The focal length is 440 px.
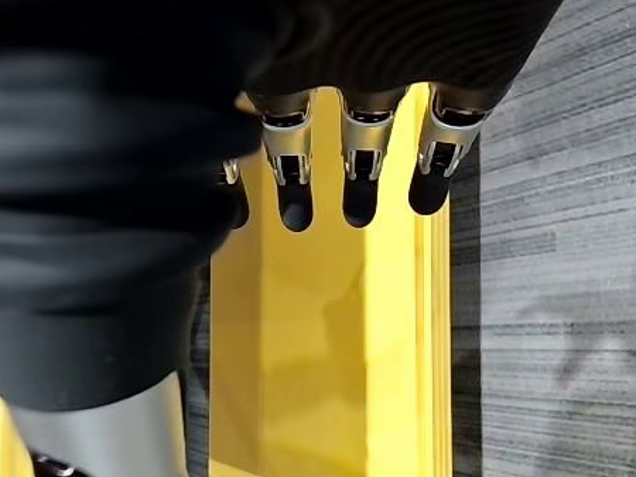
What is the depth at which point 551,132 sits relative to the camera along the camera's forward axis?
1.871 feet

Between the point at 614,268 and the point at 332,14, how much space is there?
1.813 ft

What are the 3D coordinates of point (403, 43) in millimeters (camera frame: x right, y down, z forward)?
(15, -34, 83)

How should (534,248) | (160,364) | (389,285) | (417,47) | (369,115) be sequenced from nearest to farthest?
(160,364)
(417,47)
(369,115)
(389,285)
(534,248)

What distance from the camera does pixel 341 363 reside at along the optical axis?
51.4cm

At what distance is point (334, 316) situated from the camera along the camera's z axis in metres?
0.532

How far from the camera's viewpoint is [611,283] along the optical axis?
0.501 metres

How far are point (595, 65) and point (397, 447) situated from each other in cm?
50.2

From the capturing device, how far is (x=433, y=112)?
13.0 cm

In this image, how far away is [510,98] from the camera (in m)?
0.614

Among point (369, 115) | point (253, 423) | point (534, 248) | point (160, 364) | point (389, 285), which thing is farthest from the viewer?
point (253, 423)

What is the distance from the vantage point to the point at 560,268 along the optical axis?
0.537 metres

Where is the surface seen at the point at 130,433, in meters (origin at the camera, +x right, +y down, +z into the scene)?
(-0.028, 0.029, 0.064)

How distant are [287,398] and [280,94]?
1.741 feet

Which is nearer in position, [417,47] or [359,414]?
[417,47]

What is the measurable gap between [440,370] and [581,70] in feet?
1.335

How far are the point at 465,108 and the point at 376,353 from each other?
39.3cm

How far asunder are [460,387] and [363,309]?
223mm

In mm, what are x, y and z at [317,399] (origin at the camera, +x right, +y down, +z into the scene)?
(-1, 202, 536)

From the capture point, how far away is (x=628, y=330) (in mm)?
482

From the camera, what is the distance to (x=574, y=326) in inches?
20.33

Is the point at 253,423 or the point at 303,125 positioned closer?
the point at 303,125

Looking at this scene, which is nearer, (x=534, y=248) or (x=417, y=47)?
(x=417, y=47)
